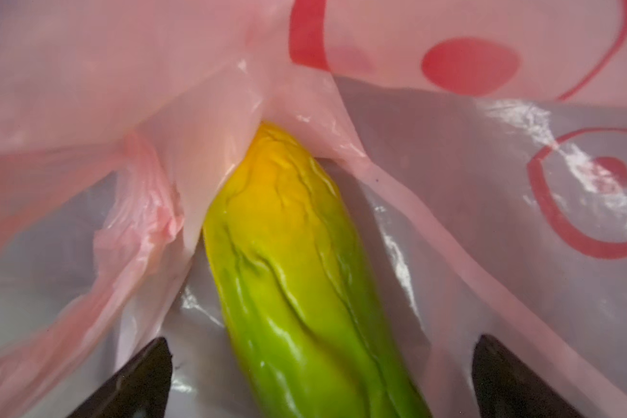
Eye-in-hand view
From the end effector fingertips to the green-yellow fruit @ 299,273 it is two centimetres.
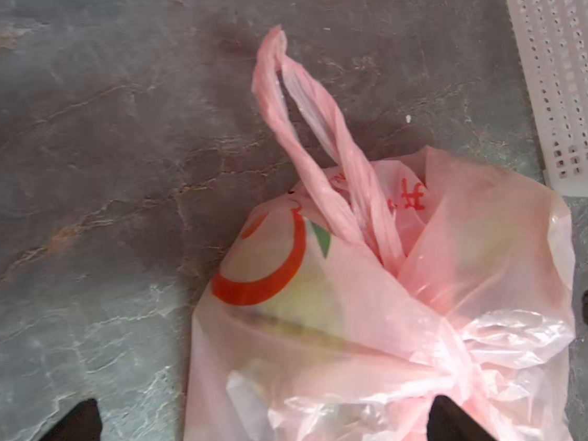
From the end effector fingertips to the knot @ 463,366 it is nine centimetres.
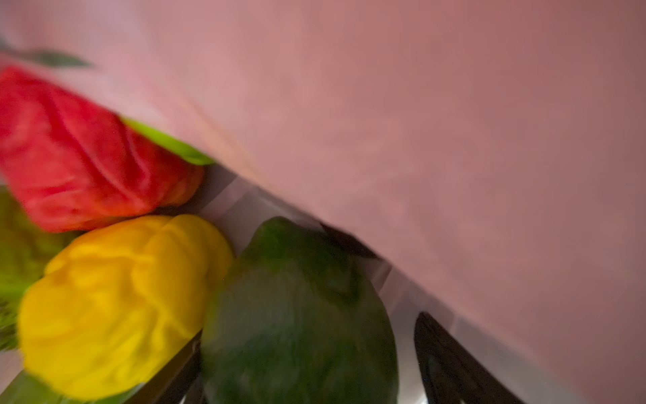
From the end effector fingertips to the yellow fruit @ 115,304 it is seven centimetres.
